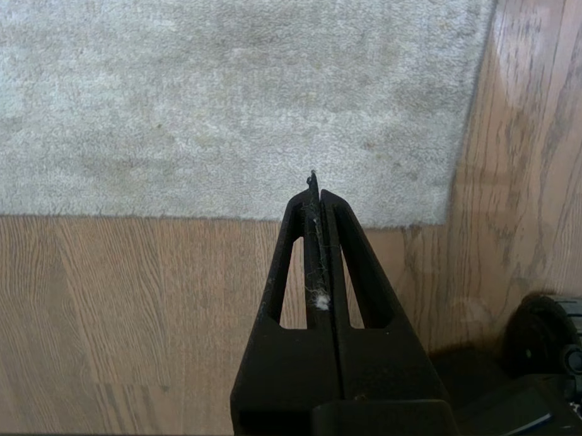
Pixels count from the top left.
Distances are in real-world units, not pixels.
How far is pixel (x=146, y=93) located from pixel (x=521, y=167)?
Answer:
It comes to 43.2 cm.
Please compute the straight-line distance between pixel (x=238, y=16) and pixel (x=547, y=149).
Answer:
Around 37.2 cm, point to point.
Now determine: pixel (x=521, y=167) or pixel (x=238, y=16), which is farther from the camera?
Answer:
The farther one is pixel (x=521, y=167).
